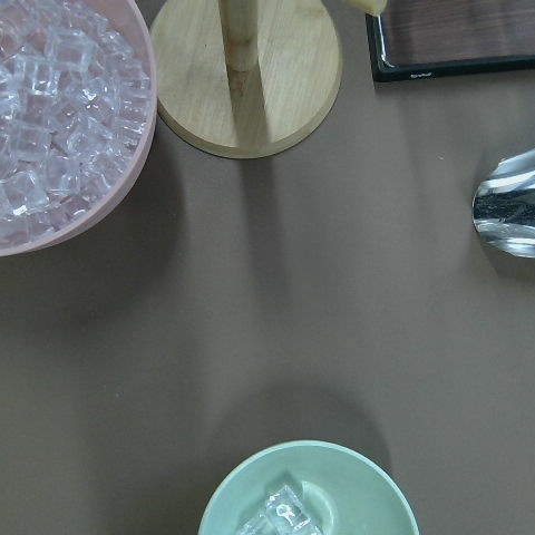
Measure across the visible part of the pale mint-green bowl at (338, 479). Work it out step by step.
Real size ≈ 11.2 cm
Edges: (217, 487), (398, 487)
Size in the image = 398 - 217 = 181 px
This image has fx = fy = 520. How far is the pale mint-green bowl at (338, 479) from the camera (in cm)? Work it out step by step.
Depth = focal length · real size / size in the image = 520 · 11.2 / 181 = 32.2 cm
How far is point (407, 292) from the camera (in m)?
0.38
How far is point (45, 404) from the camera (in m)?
0.37
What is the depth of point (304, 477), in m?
0.36
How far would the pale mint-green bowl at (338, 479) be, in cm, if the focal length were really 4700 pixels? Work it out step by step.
Depth = focal length · real size / size in the image = 4700 · 11.2 / 181 = 290.8 cm
